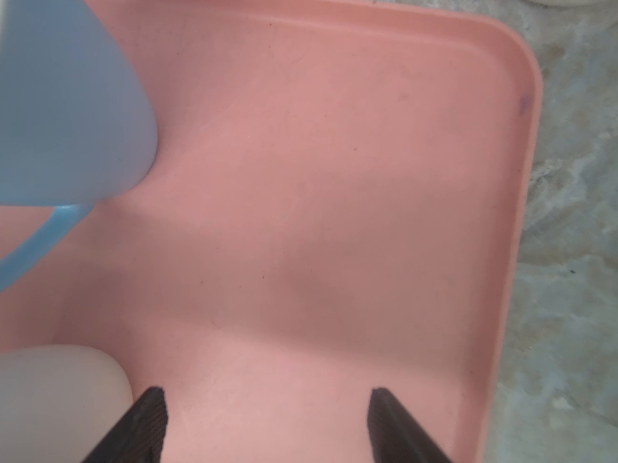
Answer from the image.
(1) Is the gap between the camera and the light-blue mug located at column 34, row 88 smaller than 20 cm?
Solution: Yep
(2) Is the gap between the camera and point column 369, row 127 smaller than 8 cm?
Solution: Nope
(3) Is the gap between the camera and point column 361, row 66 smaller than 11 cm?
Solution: Nope
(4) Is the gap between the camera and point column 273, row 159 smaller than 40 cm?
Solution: Yep
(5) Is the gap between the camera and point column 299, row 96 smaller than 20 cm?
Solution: Yep
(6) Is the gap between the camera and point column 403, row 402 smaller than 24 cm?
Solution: Yep
